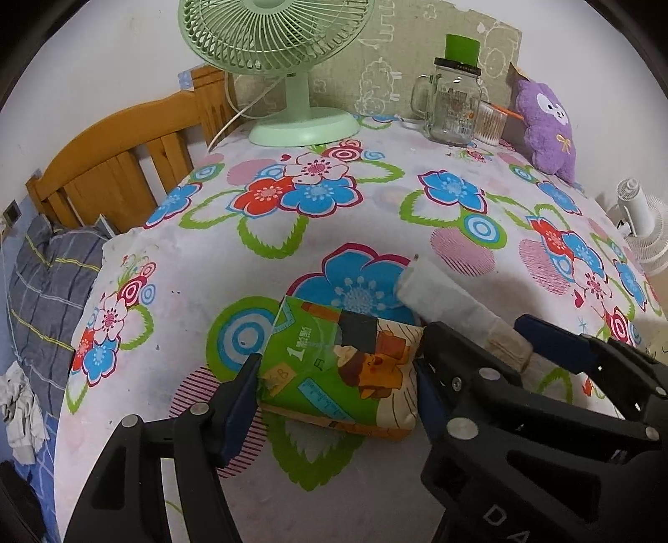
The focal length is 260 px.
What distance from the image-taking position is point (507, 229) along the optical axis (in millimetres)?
195

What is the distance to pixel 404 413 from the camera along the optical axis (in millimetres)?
90

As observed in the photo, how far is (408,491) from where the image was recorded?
0.09m

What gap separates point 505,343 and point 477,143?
40.9cm

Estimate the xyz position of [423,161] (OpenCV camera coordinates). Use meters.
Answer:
(0.105, -0.157, 0.269)

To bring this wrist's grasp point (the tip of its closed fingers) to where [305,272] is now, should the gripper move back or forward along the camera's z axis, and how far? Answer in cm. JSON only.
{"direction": "forward", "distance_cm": 3.2}

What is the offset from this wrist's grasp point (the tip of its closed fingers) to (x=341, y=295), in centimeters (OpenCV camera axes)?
(0.3, -3.3, 2.1)

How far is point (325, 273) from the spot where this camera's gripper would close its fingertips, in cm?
5.6

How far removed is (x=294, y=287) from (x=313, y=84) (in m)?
0.43

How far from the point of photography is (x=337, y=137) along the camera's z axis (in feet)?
1.01

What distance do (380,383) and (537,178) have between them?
41.6cm

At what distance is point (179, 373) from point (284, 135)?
311 millimetres

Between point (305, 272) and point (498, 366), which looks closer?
point (498, 366)

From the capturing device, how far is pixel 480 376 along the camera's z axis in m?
0.07

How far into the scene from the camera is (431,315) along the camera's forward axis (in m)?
0.13

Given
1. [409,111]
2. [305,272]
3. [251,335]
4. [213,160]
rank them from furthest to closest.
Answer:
[409,111] → [213,160] → [305,272] → [251,335]

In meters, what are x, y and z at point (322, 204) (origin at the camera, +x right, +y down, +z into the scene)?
(-0.012, -0.075, 0.209)

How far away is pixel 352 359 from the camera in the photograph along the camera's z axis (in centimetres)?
10.2

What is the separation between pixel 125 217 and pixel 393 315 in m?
0.79

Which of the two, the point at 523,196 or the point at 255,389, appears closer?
the point at 255,389

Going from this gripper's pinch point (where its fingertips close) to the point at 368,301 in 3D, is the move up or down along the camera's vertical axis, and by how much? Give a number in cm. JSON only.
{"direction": "up", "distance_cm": 2.9}

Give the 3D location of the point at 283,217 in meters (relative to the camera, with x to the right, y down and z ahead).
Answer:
(-0.043, -0.060, 0.198)

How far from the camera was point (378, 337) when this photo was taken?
108 millimetres

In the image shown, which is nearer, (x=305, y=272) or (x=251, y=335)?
(x=251, y=335)

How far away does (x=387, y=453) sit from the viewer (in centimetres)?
9.9

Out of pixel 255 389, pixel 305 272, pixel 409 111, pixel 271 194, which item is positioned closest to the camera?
pixel 255 389

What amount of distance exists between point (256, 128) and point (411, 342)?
1.225 ft
